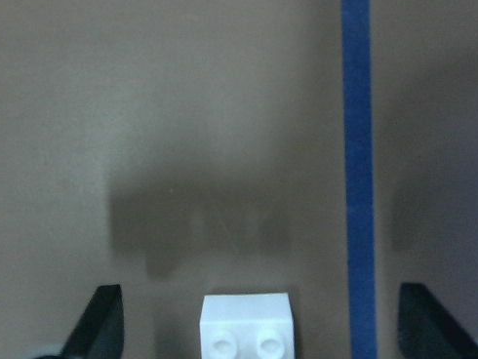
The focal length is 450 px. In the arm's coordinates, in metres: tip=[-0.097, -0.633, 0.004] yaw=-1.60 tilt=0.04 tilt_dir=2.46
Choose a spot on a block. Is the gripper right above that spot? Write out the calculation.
Block: at (246, 324)
Spot straight below the gripper: (261, 278)
Offset right in the picture ≈ -0.006 m
Offset up in the picture ≈ -0.008 m
Picture right, in the arm's axes = (cos(yaw), sin(yaw)) = (cos(-1.60), sin(-1.60)) = (-0.029, -1.000)
Picture up, in the arm's axes = (-sin(yaw), cos(yaw)) = (1.000, -0.029)
Move = offset right × picture right + offset up × picture up = -0.006 × (-0.029, -1.000) + (-0.008) × (1.000, -0.029) = (-0.008, 0.006) m
Target = tip + move = (-0.097, -0.633) + (-0.008, 0.006) = (-0.105, -0.627) m
Length of the move = √((-0.008)² + 0.006²) = 0.010 m
Lined up (within 0.02 m)? 0.010 < 0.02, so yes
